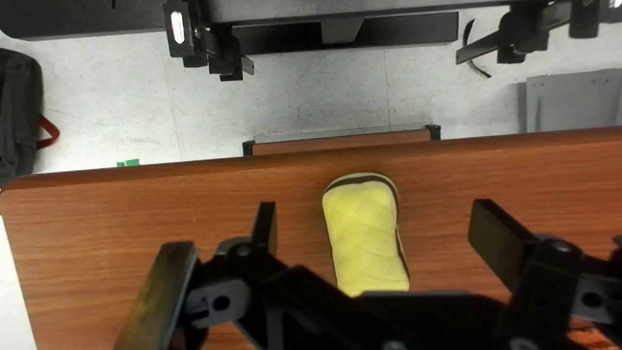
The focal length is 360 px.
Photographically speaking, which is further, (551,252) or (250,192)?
(250,192)

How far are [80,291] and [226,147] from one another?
778 millimetres

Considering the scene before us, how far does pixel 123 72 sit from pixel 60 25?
80.0cm

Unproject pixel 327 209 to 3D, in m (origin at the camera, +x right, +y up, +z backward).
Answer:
(0.011, -0.023, -0.244)

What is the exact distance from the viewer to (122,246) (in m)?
0.273

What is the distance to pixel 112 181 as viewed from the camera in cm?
26.2

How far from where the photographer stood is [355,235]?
0.240 m

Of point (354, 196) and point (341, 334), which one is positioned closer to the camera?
point (341, 334)

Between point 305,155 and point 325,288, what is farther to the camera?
point 305,155

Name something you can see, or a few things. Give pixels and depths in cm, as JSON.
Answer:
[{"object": "soft yellow striped plushy", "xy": [367, 233], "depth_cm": 23.9}]

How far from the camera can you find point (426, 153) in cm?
26.5

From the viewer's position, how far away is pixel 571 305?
0.279ft

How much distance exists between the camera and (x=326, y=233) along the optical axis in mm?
265

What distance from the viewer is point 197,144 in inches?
40.94

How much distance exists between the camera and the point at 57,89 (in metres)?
1.023

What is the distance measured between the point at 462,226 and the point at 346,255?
9.9 centimetres

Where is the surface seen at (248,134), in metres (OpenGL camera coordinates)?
(-0.182, 0.121, -1.029)

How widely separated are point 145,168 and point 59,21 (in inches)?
5.81
